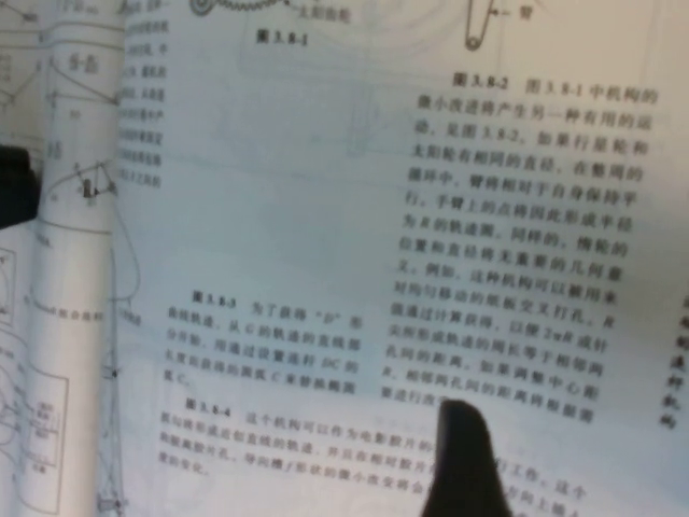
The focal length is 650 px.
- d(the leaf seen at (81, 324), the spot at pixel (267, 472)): 6.5 centimeters
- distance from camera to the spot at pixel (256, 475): 16.7 centimeters
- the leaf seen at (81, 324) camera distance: 18.0 centimeters
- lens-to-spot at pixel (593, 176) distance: 13.6 centimeters
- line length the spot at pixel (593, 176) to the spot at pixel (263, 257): 7.7 centimeters
